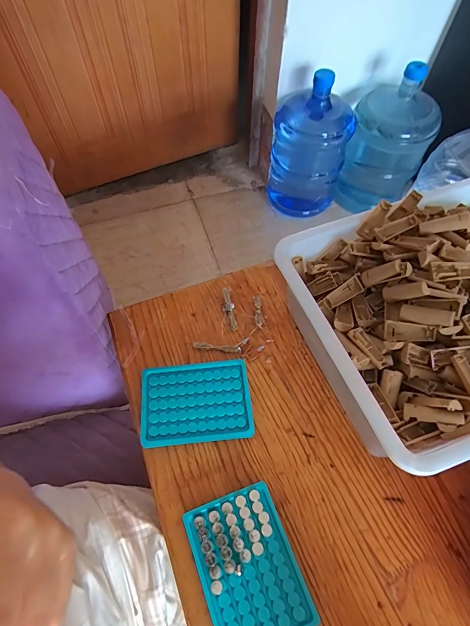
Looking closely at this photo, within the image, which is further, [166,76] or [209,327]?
[166,76]

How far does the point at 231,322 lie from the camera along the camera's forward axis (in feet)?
1.64

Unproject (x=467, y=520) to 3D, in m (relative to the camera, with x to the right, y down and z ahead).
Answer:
(0.251, 0.225, 0.387)

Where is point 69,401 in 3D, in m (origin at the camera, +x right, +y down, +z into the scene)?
(-0.246, 0.133, 0.516)

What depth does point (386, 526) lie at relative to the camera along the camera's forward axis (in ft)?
1.25

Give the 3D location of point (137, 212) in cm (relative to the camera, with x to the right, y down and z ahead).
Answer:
(-36.2, -37.2, 132.0)

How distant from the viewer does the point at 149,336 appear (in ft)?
1.62

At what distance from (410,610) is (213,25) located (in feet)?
4.48

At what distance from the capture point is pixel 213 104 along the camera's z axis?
1299mm

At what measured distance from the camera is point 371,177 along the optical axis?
3.951 ft

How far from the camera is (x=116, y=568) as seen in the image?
0.37m

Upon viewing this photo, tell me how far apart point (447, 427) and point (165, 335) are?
34.4cm

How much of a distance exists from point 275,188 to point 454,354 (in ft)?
3.69

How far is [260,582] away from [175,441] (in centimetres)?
16.3

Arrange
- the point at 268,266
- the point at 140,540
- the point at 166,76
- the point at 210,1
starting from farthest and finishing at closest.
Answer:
the point at 166,76
the point at 210,1
the point at 268,266
the point at 140,540

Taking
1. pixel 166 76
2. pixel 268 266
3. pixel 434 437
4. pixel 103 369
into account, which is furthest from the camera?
pixel 166 76

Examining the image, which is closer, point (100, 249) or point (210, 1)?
point (210, 1)

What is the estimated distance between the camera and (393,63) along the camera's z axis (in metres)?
1.10

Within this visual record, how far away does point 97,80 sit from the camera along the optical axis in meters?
1.08

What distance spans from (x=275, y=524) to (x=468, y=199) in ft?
1.59

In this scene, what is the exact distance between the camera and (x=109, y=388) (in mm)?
537

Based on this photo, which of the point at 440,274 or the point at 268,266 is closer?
the point at 440,274

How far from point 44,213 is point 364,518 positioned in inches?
18.71
